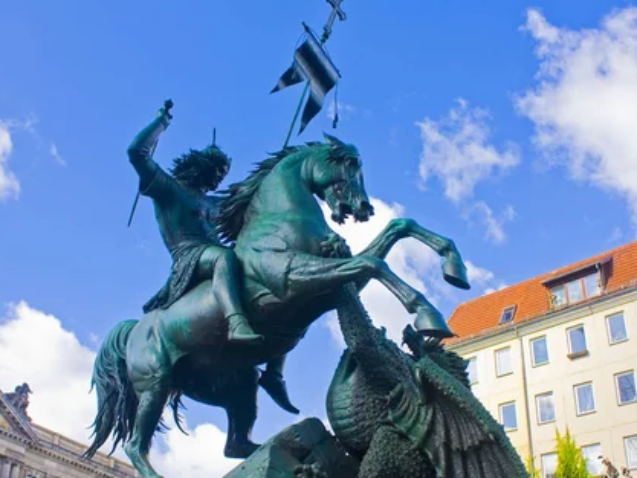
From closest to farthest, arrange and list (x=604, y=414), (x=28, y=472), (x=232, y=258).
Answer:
(x=232, y=258)
(x=604, y=414)
(x=28, y=472)

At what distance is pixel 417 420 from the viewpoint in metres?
4.75

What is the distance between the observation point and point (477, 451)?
457cm

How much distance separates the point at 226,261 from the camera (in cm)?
567

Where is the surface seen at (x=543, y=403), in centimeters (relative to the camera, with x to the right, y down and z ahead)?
(1123, 825, 3831)

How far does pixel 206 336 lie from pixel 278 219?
103 cm

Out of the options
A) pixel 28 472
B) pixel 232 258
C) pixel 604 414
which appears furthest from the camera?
pixel 28 472

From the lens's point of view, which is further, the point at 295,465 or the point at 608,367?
the point at 608,367

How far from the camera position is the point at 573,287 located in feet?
133

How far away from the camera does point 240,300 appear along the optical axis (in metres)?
5.58

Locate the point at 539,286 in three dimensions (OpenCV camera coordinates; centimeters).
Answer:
(1246, 267, 4326)

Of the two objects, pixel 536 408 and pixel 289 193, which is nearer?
pixel 289 193

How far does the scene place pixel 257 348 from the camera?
5837mm

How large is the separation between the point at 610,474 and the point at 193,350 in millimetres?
21785

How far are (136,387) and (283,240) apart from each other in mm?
1744

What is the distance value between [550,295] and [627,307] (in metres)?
4.84

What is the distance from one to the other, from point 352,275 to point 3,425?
232 ft

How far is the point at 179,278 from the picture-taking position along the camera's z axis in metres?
6.18

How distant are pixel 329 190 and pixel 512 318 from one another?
38336mm

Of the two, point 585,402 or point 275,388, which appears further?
point 585,402

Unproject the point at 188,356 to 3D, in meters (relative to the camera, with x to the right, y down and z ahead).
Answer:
(-1.00, 0.91, 5.97)

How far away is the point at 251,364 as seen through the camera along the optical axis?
20.0 feet

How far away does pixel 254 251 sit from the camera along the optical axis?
18.5 ft
